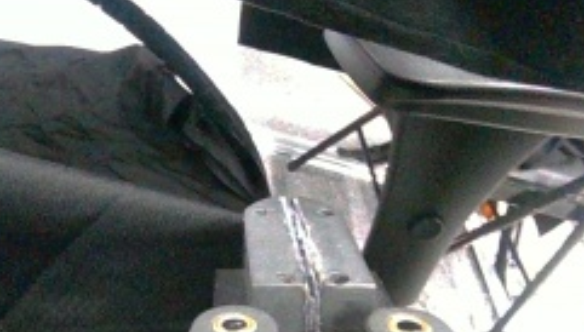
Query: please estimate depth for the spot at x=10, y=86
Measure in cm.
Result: approximately 22.5 cm
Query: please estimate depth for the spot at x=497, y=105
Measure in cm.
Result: approximately 28.6 cm
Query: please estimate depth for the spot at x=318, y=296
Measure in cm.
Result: approximately 8.2 cm
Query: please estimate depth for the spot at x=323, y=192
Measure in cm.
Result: approximately 127.4 cm
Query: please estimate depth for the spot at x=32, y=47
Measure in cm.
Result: approximately 24.9 cm
